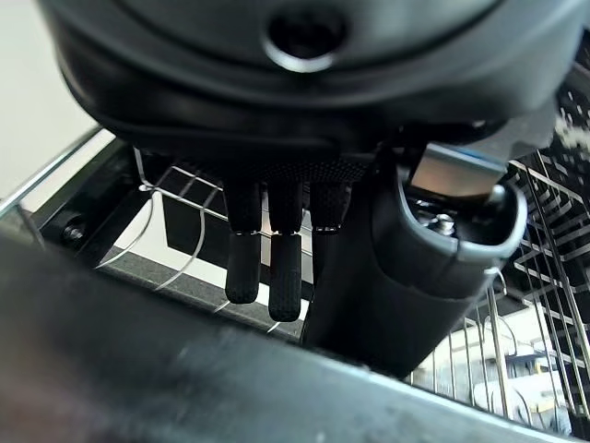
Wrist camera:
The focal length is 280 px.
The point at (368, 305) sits 71mm from the camera.
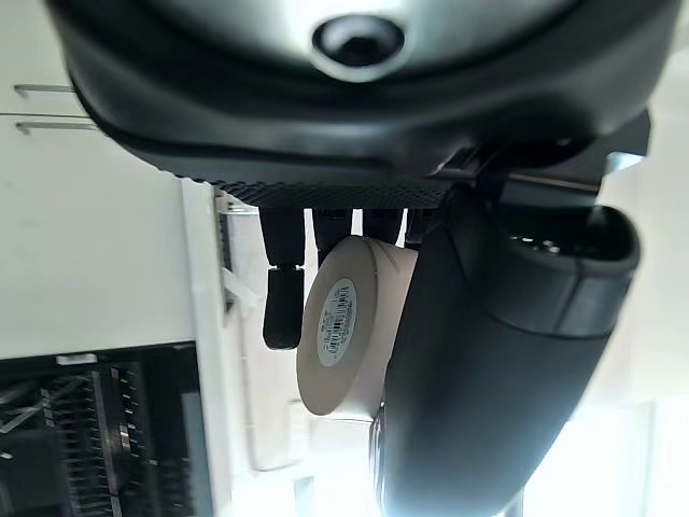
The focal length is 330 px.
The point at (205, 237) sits 616mm from the camera.
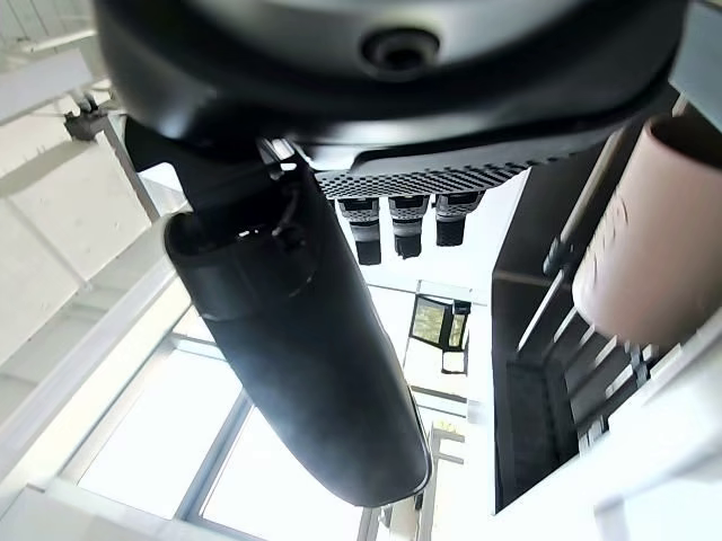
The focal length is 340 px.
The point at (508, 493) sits 358mm from the camera.
